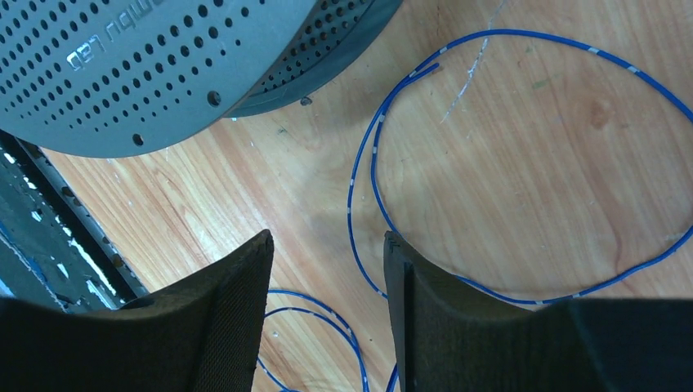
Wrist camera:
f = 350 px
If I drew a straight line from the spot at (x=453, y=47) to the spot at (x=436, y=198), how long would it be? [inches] 2
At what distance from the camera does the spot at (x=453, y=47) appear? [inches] 5
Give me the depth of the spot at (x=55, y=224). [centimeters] 24
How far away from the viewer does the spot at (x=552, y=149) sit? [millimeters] 122
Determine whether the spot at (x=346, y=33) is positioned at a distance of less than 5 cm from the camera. no
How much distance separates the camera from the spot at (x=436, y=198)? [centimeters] 14
